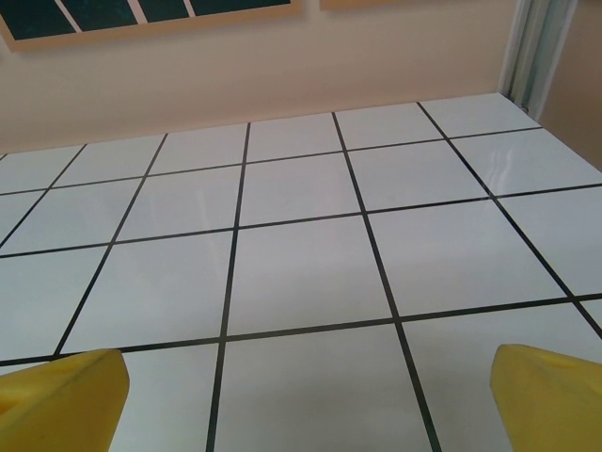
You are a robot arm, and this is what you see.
Q: Report the depth value at pixel (127, 311).
A: 236 mm
Q: If I'm looking through this camera, how far away is pixel (25, 419)?
A: 62 mm
Q: From the camera's viewpoint, is pixel (483, 16) closer in than pixel (241, 341)? Return a boolean.
A: false
Q: Pixel (372, 268): less than 100 mm from camera? Return a boolean.
A: false
Q: Looking at this photo, is pixel (500, 105) farther from the camera than pixel (536, 290)? Return a boolean.
A: true
